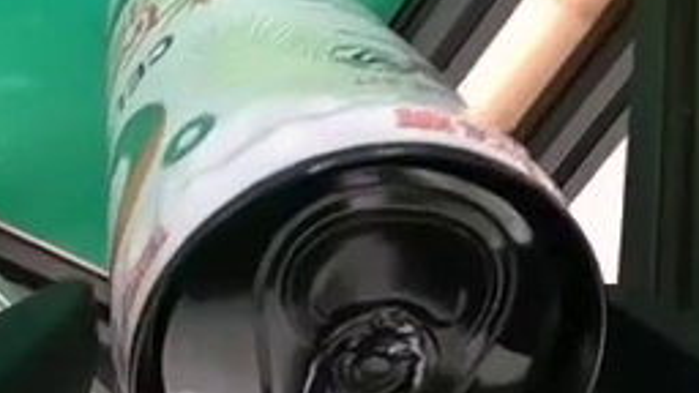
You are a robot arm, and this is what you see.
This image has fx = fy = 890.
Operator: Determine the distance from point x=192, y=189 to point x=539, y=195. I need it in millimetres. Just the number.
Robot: 35
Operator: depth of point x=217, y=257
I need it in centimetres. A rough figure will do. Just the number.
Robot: 9
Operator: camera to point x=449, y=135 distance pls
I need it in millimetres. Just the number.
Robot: 90
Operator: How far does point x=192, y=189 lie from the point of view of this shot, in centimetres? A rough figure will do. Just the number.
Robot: 9
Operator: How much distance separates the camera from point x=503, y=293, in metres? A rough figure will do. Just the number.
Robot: 0.10
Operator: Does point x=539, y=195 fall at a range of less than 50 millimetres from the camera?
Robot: no
